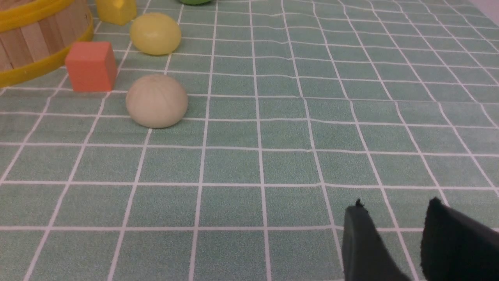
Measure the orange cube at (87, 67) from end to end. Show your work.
Physical span ≈ 4.7 cm
Endpoints: (66, 67), (117, 67)
Apparent span = 117 - 66 = 51 px
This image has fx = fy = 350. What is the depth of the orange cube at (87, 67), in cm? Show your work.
Depth = focal length × physical span / apparent span = 350 × 4.7 / 51 = 32.3 cm
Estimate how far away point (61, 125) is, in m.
0.31
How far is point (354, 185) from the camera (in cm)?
27.9
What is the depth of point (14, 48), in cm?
33.3
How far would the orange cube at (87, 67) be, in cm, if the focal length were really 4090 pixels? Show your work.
Depth = focal length × physical span / apparent span = 4090 × 4.7 / 51 = 376.9 cm
